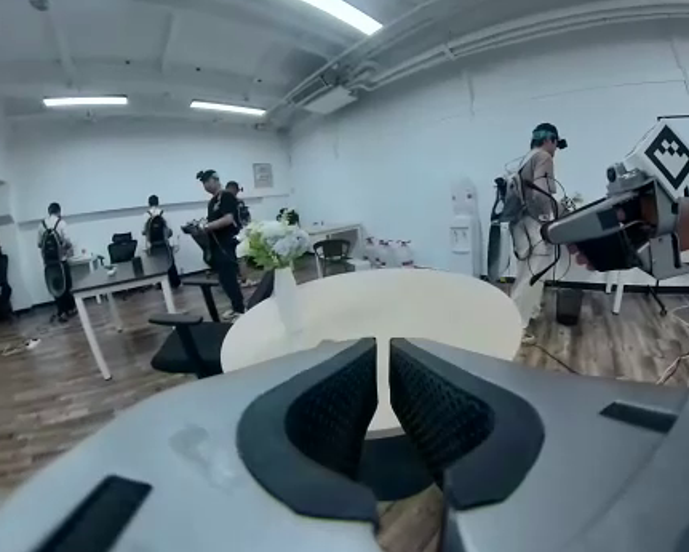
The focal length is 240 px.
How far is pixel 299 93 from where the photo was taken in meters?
3.077

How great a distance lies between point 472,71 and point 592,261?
3.147 metres

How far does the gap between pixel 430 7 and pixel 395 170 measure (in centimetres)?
215.7

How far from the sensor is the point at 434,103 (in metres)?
2.419

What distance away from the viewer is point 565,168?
65.35 inches

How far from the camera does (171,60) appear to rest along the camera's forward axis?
2100 mm

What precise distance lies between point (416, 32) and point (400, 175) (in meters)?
1.968

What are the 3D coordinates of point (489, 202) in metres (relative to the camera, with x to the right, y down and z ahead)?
(1.659, -0.791, 2.359)

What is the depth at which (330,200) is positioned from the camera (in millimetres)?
4379

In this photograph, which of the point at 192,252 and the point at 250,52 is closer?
the point at 250,52

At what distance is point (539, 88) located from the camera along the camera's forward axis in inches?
59.68

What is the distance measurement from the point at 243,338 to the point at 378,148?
3.379 m

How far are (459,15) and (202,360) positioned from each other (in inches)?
155.30

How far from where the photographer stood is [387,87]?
110.31 inches

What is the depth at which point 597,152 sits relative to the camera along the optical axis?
137.3cm

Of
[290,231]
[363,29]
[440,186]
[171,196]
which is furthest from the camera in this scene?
[171,196]

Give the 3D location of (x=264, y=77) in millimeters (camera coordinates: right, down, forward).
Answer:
(-1413, -3107, 3027)

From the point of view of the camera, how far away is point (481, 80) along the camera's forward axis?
1.900 metres

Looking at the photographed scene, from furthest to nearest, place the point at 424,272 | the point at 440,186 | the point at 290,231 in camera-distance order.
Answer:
the point at 440,186 > the point at 424,272 > the point at 290,231

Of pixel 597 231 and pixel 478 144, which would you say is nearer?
pixel 597 231

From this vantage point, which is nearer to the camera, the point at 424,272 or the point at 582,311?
the point at 424,272

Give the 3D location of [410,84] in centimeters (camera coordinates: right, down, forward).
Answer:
(85.7, -260.3, 255.0)

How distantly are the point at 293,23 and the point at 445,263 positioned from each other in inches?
138.43
